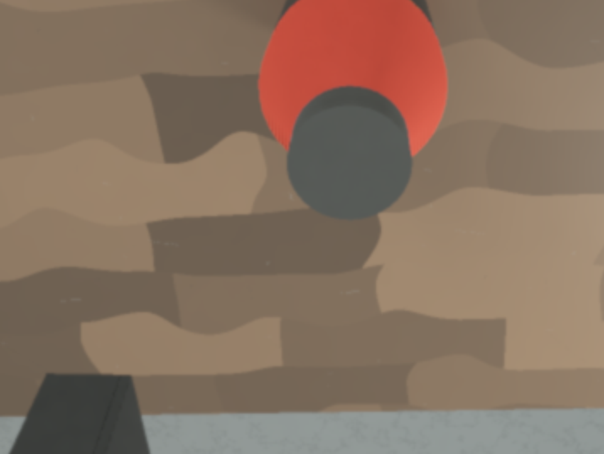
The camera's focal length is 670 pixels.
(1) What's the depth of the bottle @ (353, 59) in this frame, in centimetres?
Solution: 17.3 centimetres
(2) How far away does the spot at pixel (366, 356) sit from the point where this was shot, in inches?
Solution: 15.9 inches
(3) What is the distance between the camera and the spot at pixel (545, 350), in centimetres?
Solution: 39.0 centimetres
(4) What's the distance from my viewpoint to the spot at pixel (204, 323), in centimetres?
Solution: 40.0 centimetres
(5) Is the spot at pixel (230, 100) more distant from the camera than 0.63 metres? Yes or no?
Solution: No
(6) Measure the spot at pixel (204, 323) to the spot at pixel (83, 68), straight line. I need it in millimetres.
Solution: 159 millimetres
